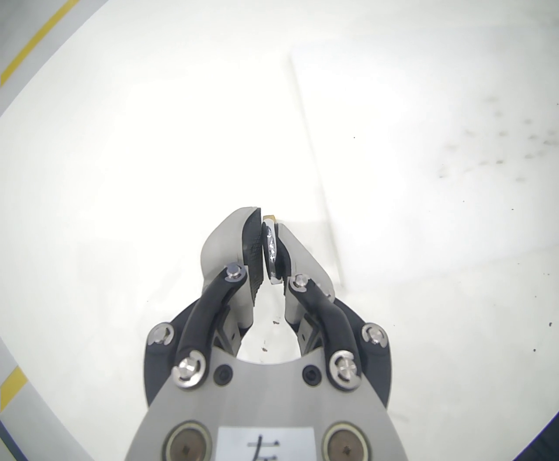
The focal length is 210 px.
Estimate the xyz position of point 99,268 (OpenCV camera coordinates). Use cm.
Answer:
(-14.9, 3.3, 17.4)

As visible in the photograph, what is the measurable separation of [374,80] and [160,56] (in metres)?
0.182

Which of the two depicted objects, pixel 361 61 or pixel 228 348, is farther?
pixel 361 61

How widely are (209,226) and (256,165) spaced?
0.062 meters

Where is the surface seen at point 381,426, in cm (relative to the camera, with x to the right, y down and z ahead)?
(2.8, 5.0, 5.0)

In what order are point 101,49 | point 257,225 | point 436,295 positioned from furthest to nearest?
point 101,49 → point 436,295 → point 257,225

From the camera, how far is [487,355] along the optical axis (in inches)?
6.07

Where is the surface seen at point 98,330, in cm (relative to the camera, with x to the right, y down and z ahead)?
(-15.2, 8.7, 17.4)

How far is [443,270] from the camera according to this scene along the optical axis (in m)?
0.156

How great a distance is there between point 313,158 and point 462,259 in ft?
0.458

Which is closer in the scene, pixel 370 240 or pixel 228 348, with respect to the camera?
pixel 228 348

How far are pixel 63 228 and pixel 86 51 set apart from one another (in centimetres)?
17.0

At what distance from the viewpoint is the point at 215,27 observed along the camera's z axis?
16.9 centimetres

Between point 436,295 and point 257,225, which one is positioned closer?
point 257,225

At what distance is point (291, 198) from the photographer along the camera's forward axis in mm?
163

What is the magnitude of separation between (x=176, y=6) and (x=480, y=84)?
27.4 cm

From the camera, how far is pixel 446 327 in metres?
0.156

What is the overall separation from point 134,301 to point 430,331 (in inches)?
9.52

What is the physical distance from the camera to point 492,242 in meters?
0.153

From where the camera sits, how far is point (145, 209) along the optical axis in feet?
0.561

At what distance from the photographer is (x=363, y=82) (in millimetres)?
160

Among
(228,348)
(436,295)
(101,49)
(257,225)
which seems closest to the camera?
(228,348)

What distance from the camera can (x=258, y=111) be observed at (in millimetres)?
165
